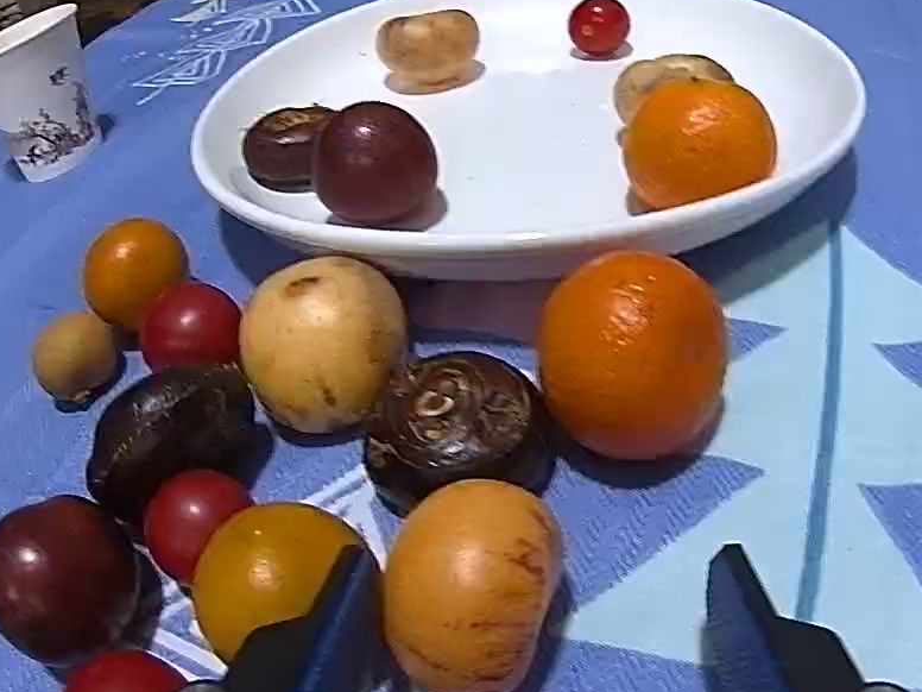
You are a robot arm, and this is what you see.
Would moving the paper cup rightward in the camera view bring it horizontally closer to the orange at (631, 340)?
Answer: yes
Pulled directly away from the camera, would the orange at (631, 340) lead the way ahead of the paper cup?
Answer: no
To help someone find the dark purple fruit at (373, 168), should I tell them to look right of the paper cup in the image?
Answer: yes
If this photo were printed on thin paper and held up to a light, would the orange at (631, 340) look to the right or left of the dark purple fruit at (373, 168) when seen from the front?
Answer: right
Would the paper cup need a longer hook than the orange at (631, 340) to pull it in to the camera?
Answer: yes
